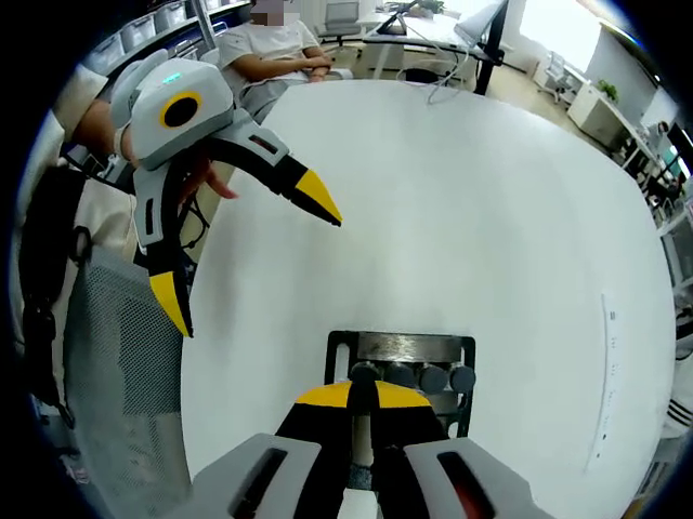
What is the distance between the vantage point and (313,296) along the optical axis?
217 mm

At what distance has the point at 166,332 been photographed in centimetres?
20.7

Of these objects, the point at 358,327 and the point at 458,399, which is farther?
the point at 358,327

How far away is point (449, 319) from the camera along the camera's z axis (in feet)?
0.665

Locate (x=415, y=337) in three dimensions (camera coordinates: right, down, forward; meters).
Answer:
(0.042, 0.047, 0.160)

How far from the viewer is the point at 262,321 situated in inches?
8.33

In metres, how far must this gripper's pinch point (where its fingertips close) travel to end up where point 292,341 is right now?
0.102

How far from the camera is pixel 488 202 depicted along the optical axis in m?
0.244

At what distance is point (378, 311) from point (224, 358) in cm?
16.8

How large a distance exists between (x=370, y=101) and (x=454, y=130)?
0.521ft

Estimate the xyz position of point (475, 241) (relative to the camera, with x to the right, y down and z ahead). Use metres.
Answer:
(0.130, -0.035, 0.228)

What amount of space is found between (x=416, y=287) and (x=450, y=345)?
0.074 metres

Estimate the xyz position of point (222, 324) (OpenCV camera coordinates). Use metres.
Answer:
(-0.145, 0.055, 0.212)

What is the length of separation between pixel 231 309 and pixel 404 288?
18.1cm

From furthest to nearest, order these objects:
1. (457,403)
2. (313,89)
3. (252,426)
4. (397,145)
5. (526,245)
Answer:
(313,89), (397,145), (526,245), (252,426), (457,403)

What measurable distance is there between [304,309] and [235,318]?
0.258ft

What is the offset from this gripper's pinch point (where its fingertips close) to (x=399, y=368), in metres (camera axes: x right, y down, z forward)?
(0.022, -0.002, 0.010)

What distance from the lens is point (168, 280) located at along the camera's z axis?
0.107 m

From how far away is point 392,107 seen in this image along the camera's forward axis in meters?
0.319

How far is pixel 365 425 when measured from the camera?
0.152 metres

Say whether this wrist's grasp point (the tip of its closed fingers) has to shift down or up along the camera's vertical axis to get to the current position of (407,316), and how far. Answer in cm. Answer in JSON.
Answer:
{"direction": "up", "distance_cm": 2.2}

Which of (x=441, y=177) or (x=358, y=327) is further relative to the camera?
(x=441, y=177)

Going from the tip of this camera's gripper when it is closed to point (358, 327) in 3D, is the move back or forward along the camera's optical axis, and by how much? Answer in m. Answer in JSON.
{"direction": "forward", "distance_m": 0.081}

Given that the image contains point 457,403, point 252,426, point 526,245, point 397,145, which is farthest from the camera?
point 397,145

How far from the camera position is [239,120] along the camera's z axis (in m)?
0.130

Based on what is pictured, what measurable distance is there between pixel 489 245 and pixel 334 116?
0.310 m

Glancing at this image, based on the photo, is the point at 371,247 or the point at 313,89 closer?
the point at 371,247
